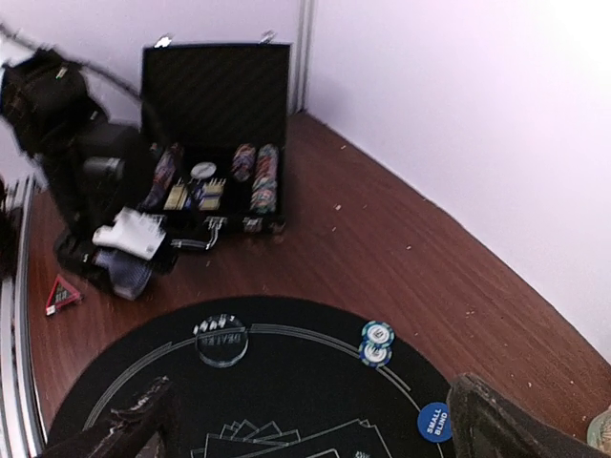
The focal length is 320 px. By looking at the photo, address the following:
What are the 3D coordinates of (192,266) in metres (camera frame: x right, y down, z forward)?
(-0.164, 0.057, 0.431)

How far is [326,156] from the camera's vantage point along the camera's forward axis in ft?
2.202

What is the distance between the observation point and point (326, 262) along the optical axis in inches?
18.11

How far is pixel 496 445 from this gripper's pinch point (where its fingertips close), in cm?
5.6

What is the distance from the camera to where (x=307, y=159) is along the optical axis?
657 mm

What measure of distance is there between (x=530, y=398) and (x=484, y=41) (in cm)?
52.4

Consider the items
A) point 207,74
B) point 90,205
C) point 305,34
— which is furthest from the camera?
point 305,34

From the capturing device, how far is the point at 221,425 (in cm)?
28.0

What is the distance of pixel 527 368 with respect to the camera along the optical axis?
34.4 cm

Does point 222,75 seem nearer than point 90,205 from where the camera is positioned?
No

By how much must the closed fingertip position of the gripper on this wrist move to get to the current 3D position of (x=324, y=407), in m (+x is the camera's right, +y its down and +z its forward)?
(0.014, 0.138, 0.214)

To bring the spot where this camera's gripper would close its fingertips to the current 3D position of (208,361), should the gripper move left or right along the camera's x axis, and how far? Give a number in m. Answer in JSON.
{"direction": "left", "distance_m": 0.115}

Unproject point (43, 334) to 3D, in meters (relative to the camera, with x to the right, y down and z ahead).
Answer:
(-0.354, 0.144, 0.312)

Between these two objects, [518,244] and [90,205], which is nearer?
[90,205]

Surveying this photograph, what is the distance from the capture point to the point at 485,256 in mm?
497

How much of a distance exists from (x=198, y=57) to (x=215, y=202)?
0.300m

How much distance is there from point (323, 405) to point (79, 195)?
0.334m

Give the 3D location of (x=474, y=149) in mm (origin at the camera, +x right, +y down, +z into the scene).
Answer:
(279, -131, 493)

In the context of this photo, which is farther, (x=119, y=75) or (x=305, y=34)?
(x=305, y=34)

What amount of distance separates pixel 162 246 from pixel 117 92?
0.470m

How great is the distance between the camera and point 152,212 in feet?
1.481

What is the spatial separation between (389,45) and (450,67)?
146 mm

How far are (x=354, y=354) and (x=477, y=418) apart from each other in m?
0.301

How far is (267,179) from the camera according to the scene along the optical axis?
0.517 meters

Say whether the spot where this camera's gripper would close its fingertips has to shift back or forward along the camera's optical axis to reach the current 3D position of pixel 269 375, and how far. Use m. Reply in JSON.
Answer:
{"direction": "forward", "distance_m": 0.236}

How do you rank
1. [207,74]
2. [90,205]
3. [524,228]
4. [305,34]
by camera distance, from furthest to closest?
[305,34], [207,74], [524,228], [90,205]

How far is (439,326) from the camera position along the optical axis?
39.3 cm
